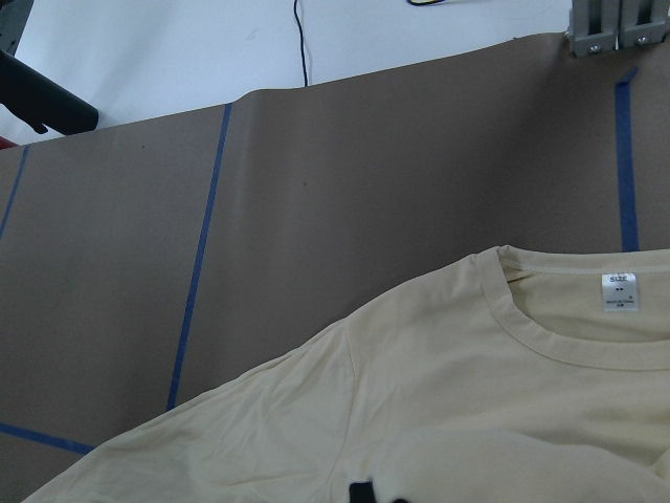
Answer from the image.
Operator: What's the range from the camera to the point at [334, 50], in cm? Tell me briefly.
Robot: Roughly 66.5 cm.
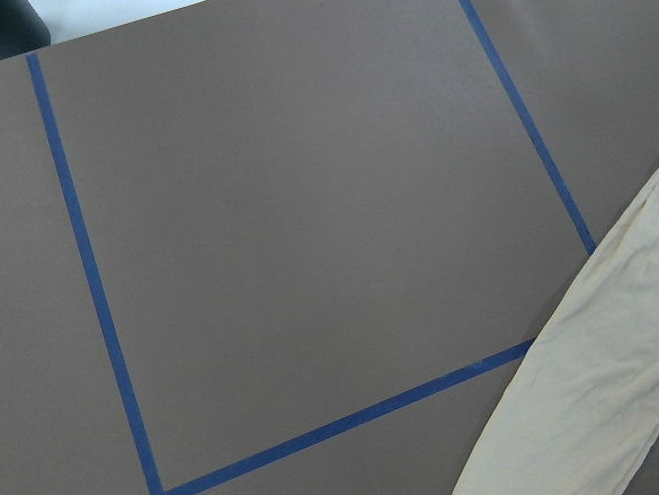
Operator: What's the range from the camera to the point at [171, 27], in cm? Tell me briefly.
Robot: Roughly 48.3 cm.
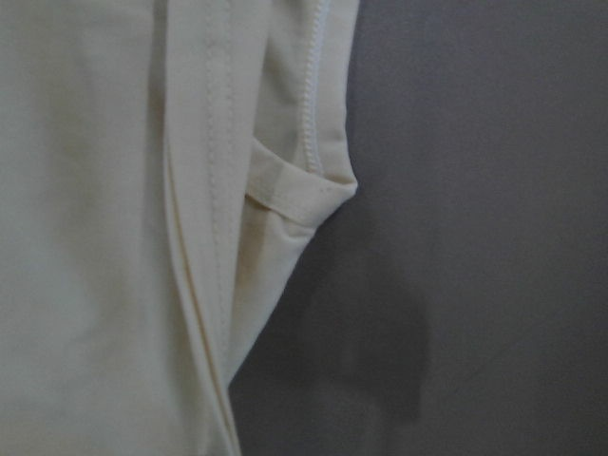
Operator: What's the range from the camera to the point at [164, 100], in cm? Tell me briefly.
Robot: Roughly 14.8 cm.
